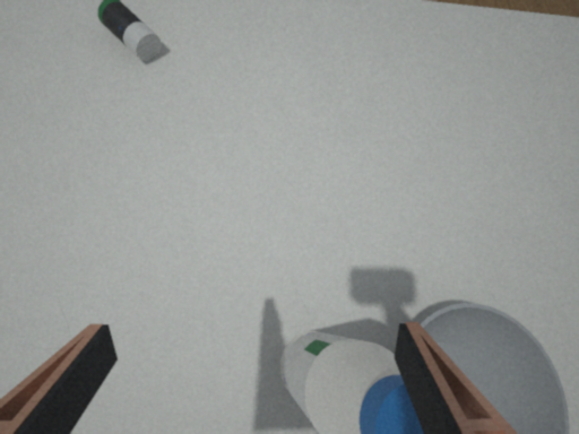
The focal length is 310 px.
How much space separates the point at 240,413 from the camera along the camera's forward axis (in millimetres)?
216

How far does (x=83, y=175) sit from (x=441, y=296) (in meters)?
0.31

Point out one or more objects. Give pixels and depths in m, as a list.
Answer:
- bowl (503,365): 0.241 m
- battery (129,29): 0.265 m
- bottle (347,385): 0.122 m

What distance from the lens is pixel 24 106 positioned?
255 millimetres

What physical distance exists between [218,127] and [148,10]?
5.63 inches

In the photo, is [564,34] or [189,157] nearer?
[189,157]

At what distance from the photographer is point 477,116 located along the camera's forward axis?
1.096 ft

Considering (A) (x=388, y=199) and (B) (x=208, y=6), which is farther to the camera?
(B) (x=208, y=6)

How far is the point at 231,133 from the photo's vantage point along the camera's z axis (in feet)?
0.92

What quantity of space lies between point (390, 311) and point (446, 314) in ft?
0.14

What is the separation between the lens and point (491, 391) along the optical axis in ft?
0.80

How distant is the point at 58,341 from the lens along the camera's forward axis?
21.1cm

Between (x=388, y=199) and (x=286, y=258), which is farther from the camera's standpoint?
(x=388, y=199)

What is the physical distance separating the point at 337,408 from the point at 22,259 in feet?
0.77

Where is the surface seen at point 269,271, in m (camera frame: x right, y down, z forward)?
(-0.016, 0.044, 0.249)

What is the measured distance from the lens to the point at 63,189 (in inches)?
9.49

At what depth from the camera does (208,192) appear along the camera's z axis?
10.22 inches

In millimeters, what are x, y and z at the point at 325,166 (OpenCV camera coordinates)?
(32, -46, 285)
